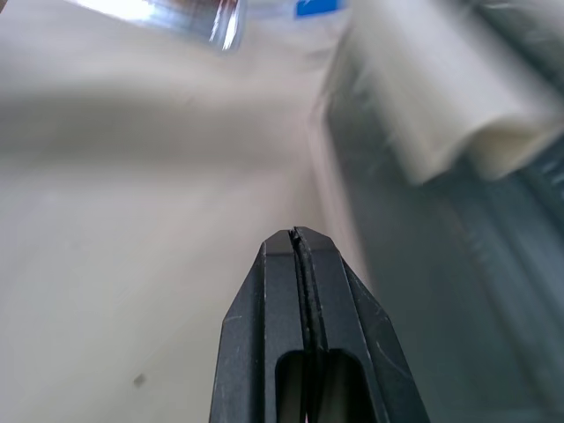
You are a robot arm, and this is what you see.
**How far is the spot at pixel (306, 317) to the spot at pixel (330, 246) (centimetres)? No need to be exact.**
2

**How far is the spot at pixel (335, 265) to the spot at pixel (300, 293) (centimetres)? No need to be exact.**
1

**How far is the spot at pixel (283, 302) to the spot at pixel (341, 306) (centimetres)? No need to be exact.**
1

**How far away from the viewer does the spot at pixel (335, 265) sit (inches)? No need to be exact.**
3

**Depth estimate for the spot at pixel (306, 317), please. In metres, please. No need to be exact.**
0.06

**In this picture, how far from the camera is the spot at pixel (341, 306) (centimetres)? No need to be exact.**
6

